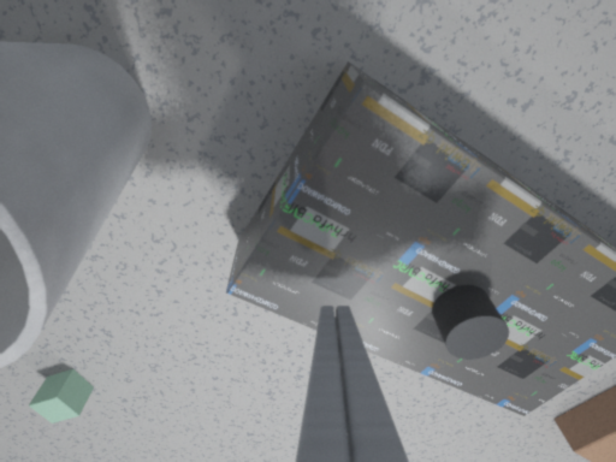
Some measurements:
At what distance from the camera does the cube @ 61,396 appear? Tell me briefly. Roughly 21.5cm.
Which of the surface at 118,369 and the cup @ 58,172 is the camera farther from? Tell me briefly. The surface at 118,369 is the farther one.
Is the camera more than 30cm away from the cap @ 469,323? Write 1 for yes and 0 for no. 0
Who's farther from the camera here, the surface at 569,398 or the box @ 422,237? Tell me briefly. Probably the surface at 569,398.
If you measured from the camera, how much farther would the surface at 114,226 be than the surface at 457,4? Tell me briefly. Depth difference is 4.4cm.
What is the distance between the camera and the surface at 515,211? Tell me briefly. Around 13.2cm.
